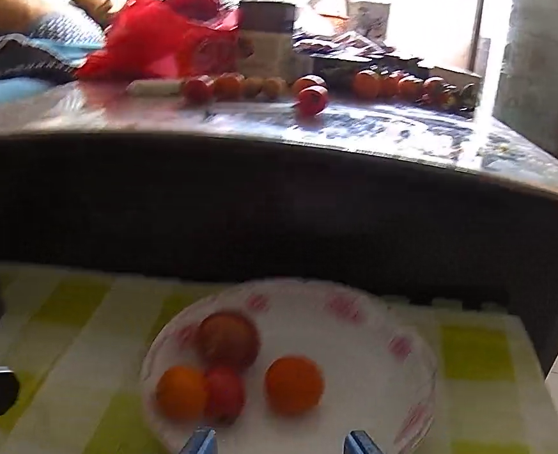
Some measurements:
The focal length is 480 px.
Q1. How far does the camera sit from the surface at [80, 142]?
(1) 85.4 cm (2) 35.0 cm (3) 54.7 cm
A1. 2

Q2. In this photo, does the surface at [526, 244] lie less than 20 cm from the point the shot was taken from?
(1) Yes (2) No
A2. 2

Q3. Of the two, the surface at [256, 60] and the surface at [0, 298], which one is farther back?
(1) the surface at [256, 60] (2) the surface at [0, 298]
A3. 1

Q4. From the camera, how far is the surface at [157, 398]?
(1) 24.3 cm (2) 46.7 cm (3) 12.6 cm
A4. 1

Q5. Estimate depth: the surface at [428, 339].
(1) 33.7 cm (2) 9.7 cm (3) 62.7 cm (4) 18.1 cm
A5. 1

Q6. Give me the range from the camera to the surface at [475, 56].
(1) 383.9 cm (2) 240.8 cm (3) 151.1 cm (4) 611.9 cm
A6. 2

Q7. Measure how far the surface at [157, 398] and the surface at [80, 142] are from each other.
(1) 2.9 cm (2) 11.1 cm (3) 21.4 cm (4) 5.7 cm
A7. 3

